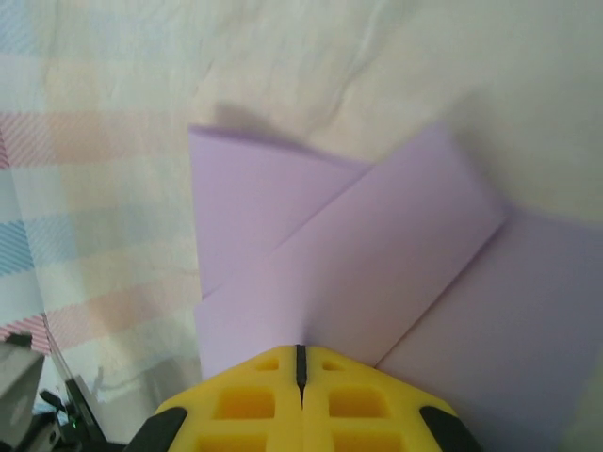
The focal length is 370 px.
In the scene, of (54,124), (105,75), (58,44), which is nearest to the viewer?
(105,75)

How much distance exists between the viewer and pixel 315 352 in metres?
0.09

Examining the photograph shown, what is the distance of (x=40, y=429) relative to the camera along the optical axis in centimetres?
18.8

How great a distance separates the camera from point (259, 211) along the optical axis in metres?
0.09

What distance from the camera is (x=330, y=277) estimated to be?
8.0 centimetres

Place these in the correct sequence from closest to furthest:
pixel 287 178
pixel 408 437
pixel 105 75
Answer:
pixel 408 437
pixel 287 178
pixel 105 75

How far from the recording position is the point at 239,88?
0.305 feet

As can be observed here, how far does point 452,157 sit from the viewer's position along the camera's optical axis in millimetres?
57

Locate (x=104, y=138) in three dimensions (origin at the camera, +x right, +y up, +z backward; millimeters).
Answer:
(-96, 44, -184)

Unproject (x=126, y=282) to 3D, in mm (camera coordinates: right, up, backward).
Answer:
(-96, -31, -207)

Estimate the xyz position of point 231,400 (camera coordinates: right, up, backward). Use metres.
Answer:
(-0.013, -0.033, -0.070)

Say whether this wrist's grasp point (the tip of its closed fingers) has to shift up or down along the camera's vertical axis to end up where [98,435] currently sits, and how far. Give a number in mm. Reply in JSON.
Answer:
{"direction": "down", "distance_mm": 201}

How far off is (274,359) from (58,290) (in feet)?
1.47

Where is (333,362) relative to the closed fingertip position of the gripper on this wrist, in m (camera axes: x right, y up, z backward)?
(0.006, 0.006, 0.012)

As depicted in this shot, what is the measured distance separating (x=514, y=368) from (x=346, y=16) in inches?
2.55

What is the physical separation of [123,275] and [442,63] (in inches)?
7.88

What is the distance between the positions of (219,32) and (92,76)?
0.12 m

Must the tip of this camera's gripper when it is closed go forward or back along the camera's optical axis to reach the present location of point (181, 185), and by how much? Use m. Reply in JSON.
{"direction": "forward", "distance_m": 0.037}

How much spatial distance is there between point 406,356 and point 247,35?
0.08 meters

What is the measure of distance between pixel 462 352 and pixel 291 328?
0.04 meters

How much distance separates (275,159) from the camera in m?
0.08

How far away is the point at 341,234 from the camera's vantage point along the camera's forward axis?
7.5 cm

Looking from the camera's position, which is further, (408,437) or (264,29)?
(264,29)

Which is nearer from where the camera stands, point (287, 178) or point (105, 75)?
point (287, 178)

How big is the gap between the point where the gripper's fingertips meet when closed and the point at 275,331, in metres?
0.01

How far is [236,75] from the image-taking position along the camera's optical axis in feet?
0.30
